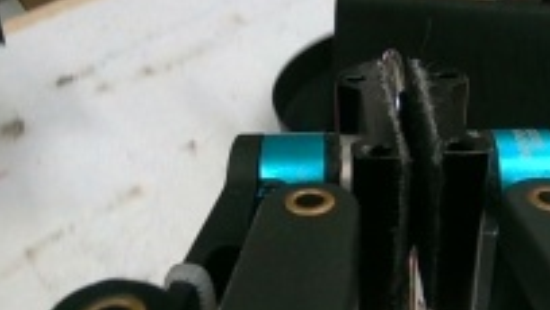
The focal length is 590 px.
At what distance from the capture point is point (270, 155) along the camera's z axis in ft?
0.308

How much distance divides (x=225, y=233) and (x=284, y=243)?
18 mm

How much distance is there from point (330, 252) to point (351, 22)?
0.313m

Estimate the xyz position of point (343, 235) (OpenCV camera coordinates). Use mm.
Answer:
(8, 9, 68)

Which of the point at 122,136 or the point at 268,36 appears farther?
the point at 268,36

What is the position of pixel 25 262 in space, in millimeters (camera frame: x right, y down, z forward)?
(-144, 63, 365)

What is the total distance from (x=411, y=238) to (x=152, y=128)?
0.369 meters

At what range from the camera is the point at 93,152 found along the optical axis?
1.428ft

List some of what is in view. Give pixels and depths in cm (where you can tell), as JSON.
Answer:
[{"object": "wallet", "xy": [532, 49], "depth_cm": 30.4}, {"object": "thin ring", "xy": [394, 82]}]

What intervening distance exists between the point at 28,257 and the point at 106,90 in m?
0.173

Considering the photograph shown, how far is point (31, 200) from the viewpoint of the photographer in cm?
40.9

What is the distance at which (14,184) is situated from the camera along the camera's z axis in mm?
426

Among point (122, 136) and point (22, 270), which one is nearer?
point (22, 270)

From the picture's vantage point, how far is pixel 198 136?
0.425 metres

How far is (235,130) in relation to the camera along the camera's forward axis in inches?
16.60

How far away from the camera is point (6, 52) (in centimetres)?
58.5

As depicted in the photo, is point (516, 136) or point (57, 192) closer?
point (516, 136)

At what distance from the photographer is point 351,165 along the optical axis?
3.42 inches
